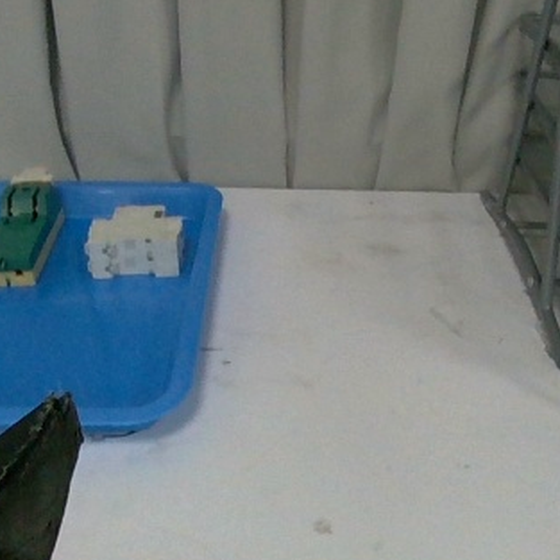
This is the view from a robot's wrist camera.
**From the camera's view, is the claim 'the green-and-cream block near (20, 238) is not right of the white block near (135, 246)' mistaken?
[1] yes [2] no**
[2] no

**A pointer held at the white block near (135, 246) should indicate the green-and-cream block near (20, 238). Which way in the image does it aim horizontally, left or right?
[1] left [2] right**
[1] left

